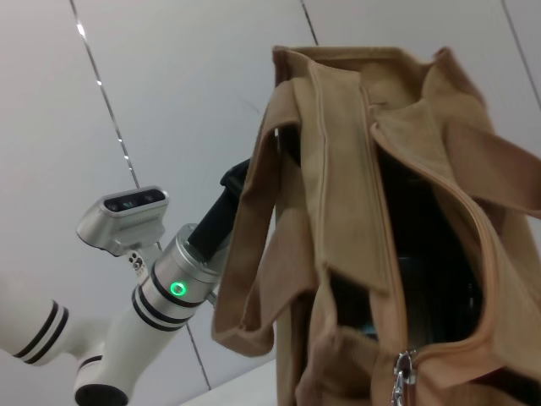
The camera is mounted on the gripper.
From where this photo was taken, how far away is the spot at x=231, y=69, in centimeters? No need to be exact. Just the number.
88
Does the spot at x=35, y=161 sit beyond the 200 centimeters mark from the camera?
No
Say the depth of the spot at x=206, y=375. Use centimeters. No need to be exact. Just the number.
80
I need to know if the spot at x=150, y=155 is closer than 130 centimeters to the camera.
Yes
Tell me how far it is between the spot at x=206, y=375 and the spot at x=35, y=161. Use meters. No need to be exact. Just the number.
0.41
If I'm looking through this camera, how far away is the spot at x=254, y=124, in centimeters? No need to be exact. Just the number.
89
